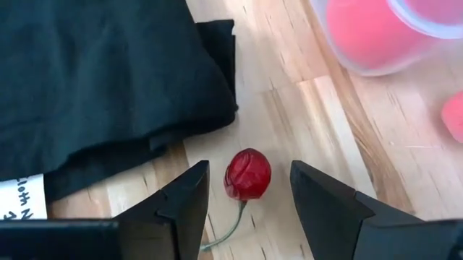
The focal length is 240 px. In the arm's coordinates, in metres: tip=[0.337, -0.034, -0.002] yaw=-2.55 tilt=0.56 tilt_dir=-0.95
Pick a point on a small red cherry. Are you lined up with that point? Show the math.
Small red cherry: pixel (247, 174)
Going straight down, the gripper lands at: (254, 173)
Error right in the picture ≈ -0.003 m
Error up in the picture ≈ -0.001 m
Picture right, in the arm's axes = (cos(yaw), sin(yaw)) = (cos(-2.55), sin(-2.55)) = (-0.830, -0.558)
Picture up, in the arm's axes = (-sin(yaw), cos(yaw)) = (0.558, -0.830)
Move = error right × picture right + error up × picture up = -0.003 × (-0.830, -0.558) + (-0.001) × (0.558, -0.830) = (0.002, 0.003) m
Target = tip + move = (0.337, -0.034) + (0.002, 0.003) = (0.339, -0.031) m
Distance to move = √(0.002² + 0.003²) = 0.004 m
Lined up (within 0.02 m)? 0.004 < 0.02, so yes
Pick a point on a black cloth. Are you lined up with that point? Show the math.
Black cloth: pixel (95, 79)
Going straight down, the gripper lands at: (254, 173)
Error right in the picture ≈ -0.076 m
Error up in the picture ≈ 0.044 m
Picture right, in the arm's axes = (cos(yaw), sin(yaw)) = (cos(-2.55), sin(-2.55)) = (-0.830, -0.558)
Picture up, in the arm's axes = (-sin(yaw), cos(yaw)) = (0.558, -0.830)
Move = error right × picture right + error up × picture up = -0.076 × (-0.830, -0.558) + 0.044 × (0.558, -0.830) = (0.088, 0.006) m
Target = tip + move = (0.337, -0.034) + (0.088, 0.006) = (0.425, -0.028) m
Distance to move = √(0.088² + 0.006²) = 0.088 m
Lined up (within 0.02 m)? 0.088 ≥ 0.02, so no
